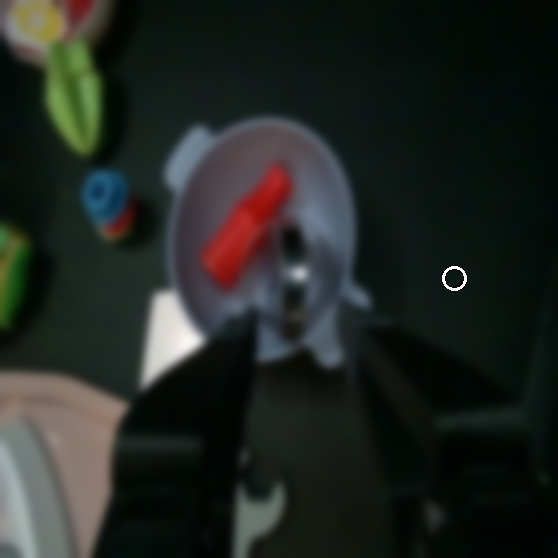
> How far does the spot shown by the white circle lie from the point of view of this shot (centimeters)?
about 22.5 centimetres
